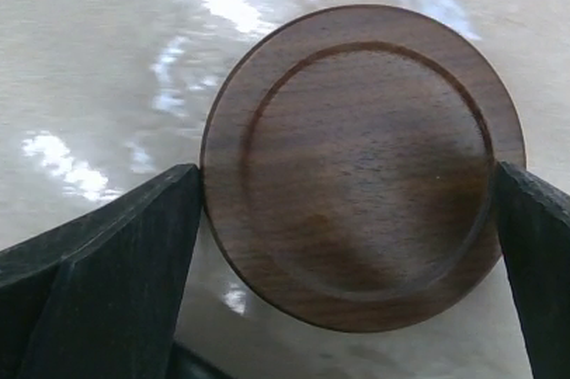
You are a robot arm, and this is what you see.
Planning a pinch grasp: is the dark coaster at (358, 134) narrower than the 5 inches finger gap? Yes
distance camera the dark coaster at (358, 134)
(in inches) Approx. 5.9 inches
